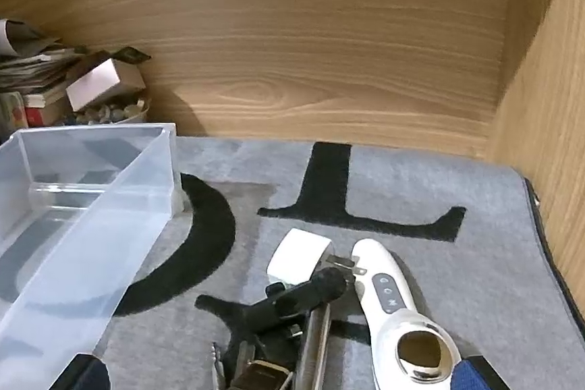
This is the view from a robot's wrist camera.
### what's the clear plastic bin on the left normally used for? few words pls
storing or organizing small items

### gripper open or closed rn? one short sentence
The gripper is open, with its two dark fingertips spread wide apart at the bottom of the frame.

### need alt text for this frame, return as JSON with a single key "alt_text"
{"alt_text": "A clear plastic bin, a white handheld device and a pile of small items on a grey mat with black markings, with wood panels behind."}

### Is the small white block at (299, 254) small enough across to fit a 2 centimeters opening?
No

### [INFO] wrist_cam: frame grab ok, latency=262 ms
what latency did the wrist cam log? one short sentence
The wrist cam logged a latency of 262 ms.

